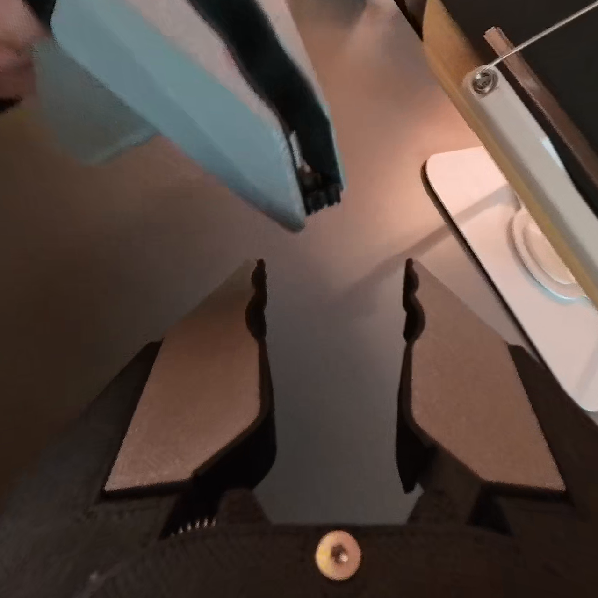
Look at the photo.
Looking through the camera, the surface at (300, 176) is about 106 mm away.
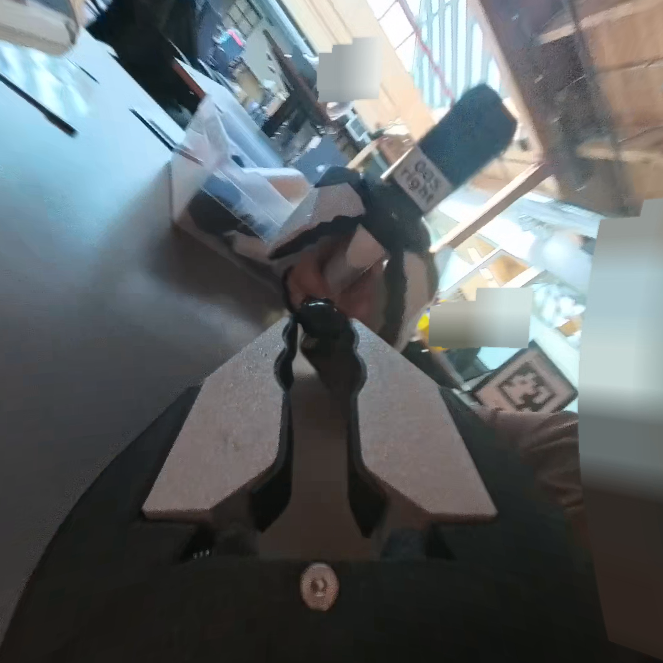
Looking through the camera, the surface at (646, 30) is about 2913 mm away.
